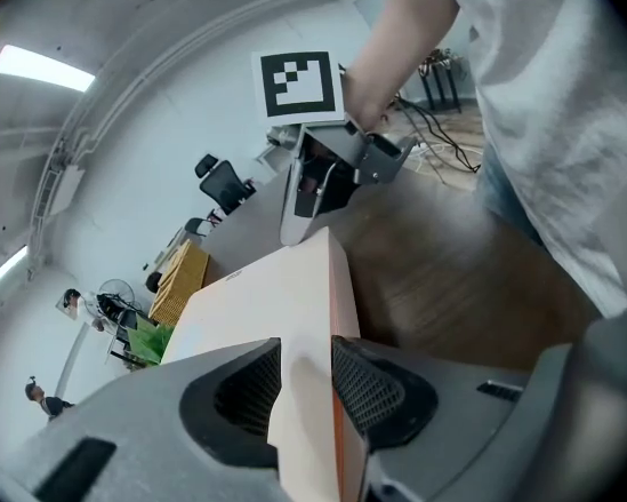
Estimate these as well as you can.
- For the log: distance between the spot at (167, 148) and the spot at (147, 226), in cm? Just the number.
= 145
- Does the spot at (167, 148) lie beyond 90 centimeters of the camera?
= Yep.
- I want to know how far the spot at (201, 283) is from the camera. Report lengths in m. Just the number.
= 0.46
